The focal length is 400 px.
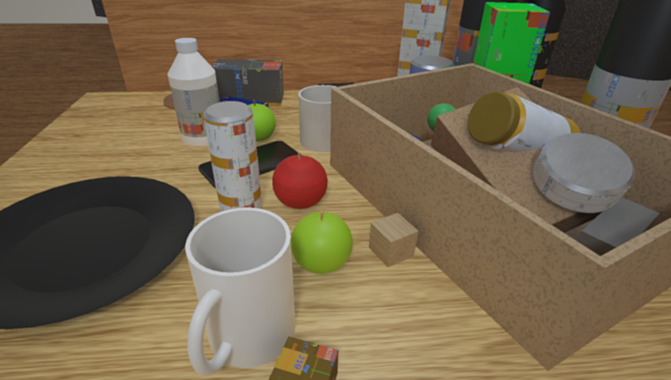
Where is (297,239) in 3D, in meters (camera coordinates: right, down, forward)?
(-0.038, 0.049, 0.396)

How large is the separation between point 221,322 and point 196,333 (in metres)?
0.040

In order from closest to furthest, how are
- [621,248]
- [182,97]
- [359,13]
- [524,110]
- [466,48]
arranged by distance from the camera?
[621,248] → [524,110] → [182,97] → [466,48] → [359,13]

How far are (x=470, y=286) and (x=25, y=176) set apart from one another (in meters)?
0.603

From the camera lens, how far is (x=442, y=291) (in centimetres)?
40.5

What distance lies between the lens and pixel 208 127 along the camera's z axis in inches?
16.95

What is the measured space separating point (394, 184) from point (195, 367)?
0.283m

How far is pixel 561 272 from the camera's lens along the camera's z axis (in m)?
0.298

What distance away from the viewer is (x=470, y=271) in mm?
388

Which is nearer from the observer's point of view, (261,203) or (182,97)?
(261,203)

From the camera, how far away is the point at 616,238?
0.381m

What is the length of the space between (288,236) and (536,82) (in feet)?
2.130

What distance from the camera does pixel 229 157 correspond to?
44.3cm

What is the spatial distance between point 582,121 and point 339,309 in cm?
38.9

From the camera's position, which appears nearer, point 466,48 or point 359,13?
point 466,48

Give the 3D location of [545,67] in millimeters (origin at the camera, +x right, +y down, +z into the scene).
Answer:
(388, -226, 741)

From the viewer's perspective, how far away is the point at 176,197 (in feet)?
1.653

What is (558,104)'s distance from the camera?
1.741ft

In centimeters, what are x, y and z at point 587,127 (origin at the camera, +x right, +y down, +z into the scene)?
(31.7, -7.8, 50.5)

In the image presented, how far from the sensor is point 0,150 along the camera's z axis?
6.899ft

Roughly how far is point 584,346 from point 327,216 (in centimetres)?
25.9

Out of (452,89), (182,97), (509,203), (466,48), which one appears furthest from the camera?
(466,48)
